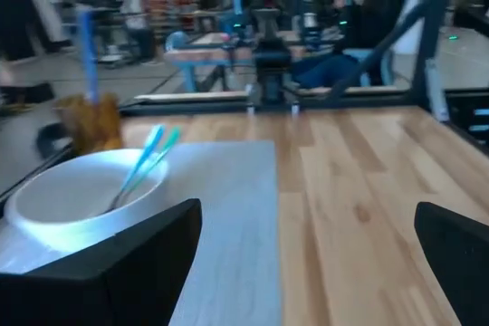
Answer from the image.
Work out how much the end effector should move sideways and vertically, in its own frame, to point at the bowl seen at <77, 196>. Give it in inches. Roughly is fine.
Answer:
Left: 12 inches and down: 5 inches
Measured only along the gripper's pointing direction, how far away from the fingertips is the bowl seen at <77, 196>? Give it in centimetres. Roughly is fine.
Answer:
Around 26 centimetres
